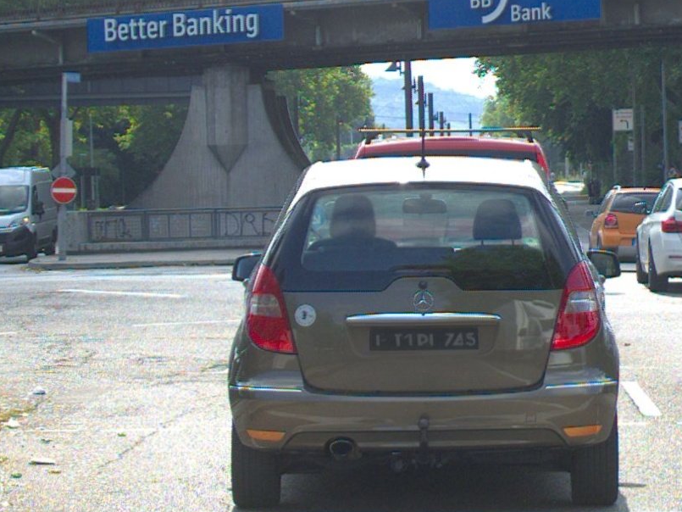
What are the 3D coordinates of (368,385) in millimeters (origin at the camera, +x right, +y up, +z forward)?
(122, -575, 13059)

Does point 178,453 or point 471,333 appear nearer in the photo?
point 471,333

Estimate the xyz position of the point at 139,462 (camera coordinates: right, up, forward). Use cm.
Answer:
(-102, -104, 1484)

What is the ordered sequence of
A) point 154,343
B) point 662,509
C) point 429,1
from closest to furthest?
1. point 662,509
2. point 154,343
3. point 429,1

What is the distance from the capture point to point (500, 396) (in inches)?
512

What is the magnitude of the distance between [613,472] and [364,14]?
62044 millimetres

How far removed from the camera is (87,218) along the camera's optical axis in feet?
219

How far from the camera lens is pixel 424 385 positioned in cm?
1304

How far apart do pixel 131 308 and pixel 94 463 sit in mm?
15344

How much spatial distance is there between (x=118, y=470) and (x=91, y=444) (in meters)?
1.33

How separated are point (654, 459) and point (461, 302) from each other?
1978 millimetres

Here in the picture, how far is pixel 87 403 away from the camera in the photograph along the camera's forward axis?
1882 centimetres

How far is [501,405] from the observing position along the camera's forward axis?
1301cm

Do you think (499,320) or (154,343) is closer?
(499,320)

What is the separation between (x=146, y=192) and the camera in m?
77.1

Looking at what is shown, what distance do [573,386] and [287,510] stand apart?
1.47 m

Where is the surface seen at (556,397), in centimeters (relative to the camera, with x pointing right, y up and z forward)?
(96, -63, 1297)

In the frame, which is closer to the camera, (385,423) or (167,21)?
(385,423)

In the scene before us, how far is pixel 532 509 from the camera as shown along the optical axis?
12528mm

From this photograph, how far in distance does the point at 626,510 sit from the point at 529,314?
1100mm

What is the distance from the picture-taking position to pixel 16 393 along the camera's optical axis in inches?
744

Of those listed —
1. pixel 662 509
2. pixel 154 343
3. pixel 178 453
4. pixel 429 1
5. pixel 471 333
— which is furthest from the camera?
pixel 429 1

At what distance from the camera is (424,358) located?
13.1 metres
